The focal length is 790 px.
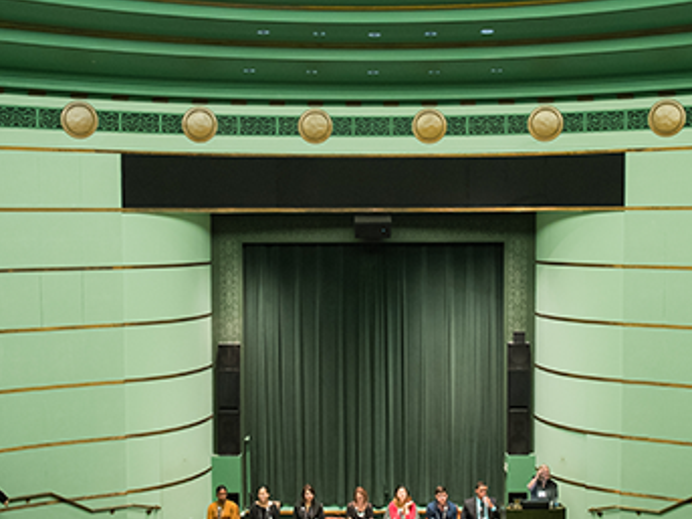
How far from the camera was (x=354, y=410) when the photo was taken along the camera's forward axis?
37.1ft

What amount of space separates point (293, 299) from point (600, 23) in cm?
549

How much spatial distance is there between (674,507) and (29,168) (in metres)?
8.69

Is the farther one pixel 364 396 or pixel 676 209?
pixel 364 396

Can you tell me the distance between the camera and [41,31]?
8.36 meters

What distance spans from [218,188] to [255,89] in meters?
1.34

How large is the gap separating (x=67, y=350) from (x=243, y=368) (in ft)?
8.18

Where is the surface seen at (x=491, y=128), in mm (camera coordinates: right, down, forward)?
(1858, -1670, 10039)

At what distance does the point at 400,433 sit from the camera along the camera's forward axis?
1128 centimetres

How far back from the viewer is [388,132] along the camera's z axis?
10169 millimetres

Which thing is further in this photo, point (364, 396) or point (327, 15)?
point (364, 396)

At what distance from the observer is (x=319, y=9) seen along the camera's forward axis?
8305 mm

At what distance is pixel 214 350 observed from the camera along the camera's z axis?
1098cm

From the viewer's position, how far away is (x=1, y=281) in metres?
9.25

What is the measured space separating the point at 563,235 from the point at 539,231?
1.56ft

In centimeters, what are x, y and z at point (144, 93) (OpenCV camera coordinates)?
(-248, -204, 981)

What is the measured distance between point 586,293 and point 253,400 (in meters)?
4.81

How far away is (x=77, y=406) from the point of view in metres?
9.63

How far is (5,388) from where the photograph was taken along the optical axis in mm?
9250

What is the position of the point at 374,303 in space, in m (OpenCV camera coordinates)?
(0.41, 0.64, 11.29)
